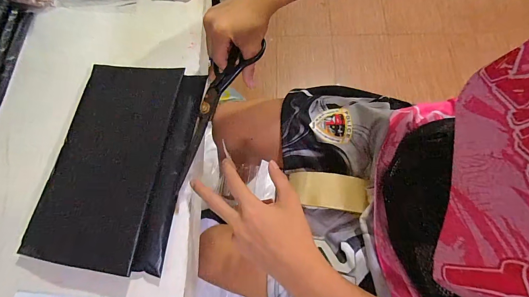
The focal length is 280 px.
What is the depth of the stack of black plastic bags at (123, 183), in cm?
39.6
